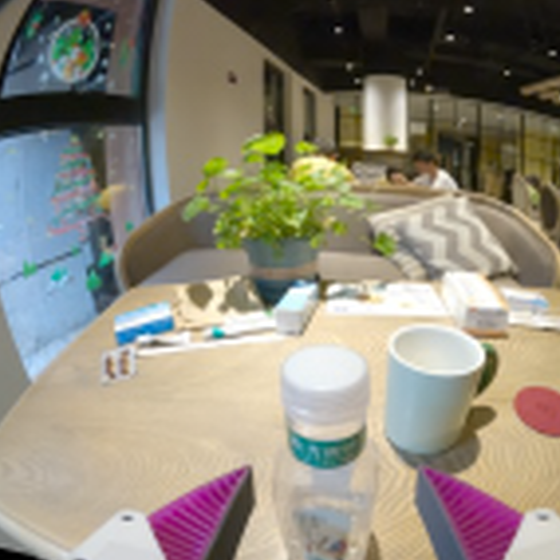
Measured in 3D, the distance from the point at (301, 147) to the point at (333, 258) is 0.9 m.
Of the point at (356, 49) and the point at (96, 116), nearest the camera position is the point at (96, 116).
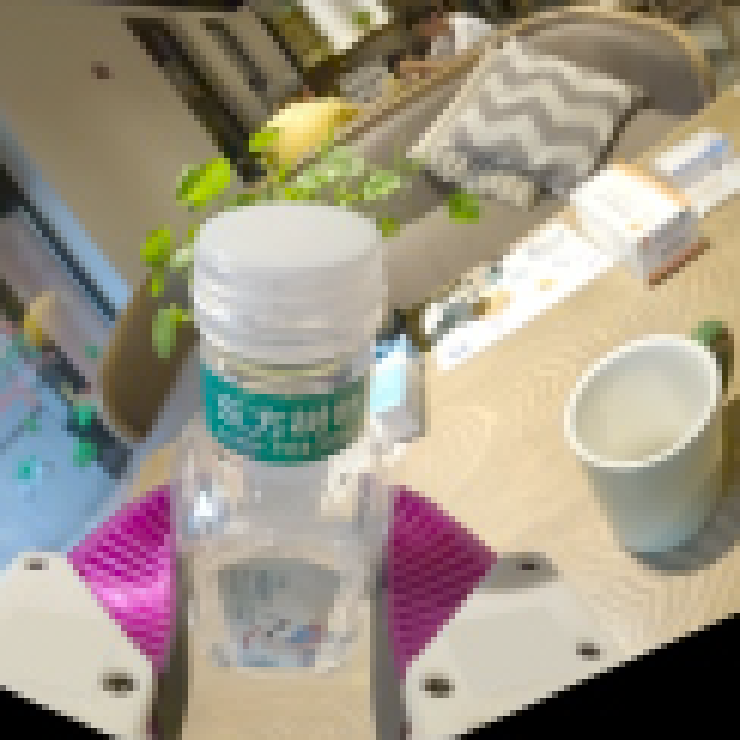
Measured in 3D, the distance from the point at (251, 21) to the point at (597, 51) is 5.2 m.
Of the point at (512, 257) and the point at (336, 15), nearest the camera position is the point at (512, 257).
